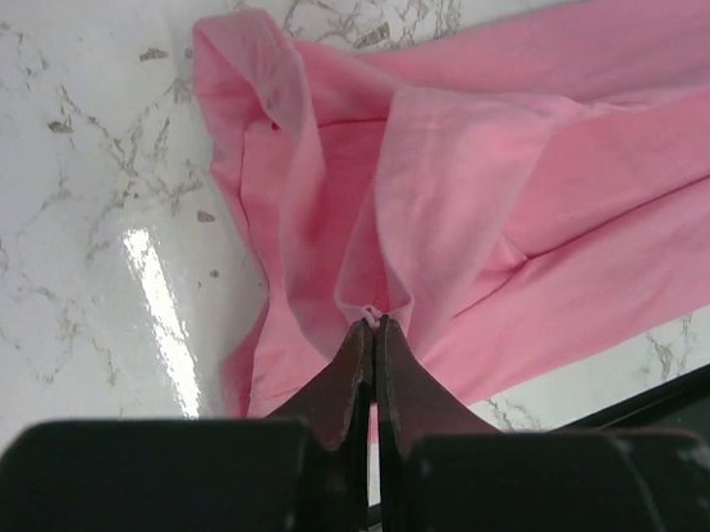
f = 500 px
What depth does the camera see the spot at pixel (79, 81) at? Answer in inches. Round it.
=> 11 inches
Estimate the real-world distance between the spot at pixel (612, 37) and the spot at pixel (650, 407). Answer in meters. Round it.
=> 0.29 meters
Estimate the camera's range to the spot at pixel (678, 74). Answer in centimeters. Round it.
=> 35 centimeters
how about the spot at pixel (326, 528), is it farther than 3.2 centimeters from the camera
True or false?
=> True
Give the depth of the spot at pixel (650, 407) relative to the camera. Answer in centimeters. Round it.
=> 40 centimeters
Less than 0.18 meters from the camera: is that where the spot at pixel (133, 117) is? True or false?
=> False
